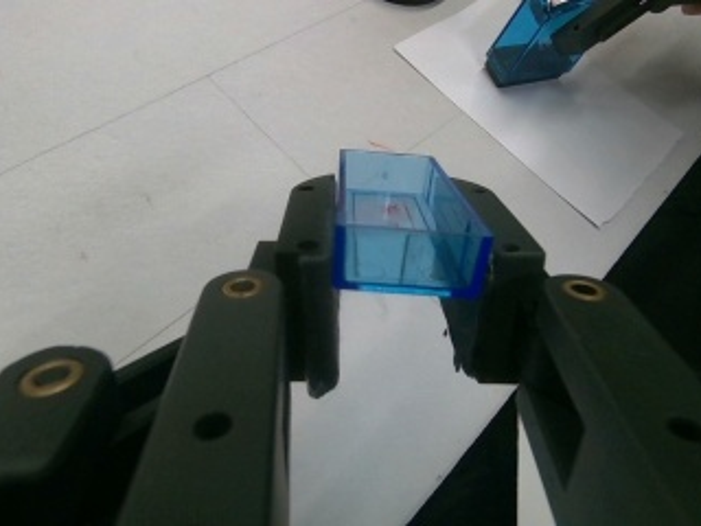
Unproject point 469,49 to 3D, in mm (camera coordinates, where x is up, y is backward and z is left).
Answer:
(125, -276, -70)

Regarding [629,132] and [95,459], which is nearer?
[95,459]

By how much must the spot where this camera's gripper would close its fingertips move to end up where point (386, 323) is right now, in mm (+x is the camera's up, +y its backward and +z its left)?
(-29, -84, -9)

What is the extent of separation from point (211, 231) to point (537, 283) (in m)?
0.142

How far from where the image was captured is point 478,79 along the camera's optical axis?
26.7 cm

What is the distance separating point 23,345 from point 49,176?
0.070 metres

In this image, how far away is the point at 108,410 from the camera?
0.207ft

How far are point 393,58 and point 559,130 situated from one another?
3.96 inches

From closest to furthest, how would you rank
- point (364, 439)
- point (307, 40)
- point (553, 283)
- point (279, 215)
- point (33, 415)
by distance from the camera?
point (33, 415) < point (553, 283) < point (364, 439) < point (279, 215) < point (307, 40)

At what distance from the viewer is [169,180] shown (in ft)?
0.659

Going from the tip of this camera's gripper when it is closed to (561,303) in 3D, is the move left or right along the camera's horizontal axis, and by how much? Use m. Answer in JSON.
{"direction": "right", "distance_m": 0.028}

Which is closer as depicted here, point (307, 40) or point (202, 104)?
point (202, 104)

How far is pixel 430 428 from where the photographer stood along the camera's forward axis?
0.176 meters

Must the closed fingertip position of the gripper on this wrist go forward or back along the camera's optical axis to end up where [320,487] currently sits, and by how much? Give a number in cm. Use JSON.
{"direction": "forward", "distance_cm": 5.3}

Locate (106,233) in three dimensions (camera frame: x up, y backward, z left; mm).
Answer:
(12, -185, 95)

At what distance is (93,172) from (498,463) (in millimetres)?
198

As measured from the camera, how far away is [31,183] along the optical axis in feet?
0.618

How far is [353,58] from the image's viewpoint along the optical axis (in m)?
0.255

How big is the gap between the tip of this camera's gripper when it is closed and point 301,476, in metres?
0.096

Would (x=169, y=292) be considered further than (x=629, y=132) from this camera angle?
No

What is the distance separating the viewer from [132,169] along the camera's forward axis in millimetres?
200

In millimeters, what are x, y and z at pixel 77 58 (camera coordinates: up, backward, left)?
(95, -220, 127)

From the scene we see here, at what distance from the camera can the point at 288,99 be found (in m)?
0.234

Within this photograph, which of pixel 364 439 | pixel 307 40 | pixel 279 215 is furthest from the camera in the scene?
pixel 307 40

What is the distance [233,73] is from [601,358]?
221mm

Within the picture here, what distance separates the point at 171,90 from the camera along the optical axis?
222mm

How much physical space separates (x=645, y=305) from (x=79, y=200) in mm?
257
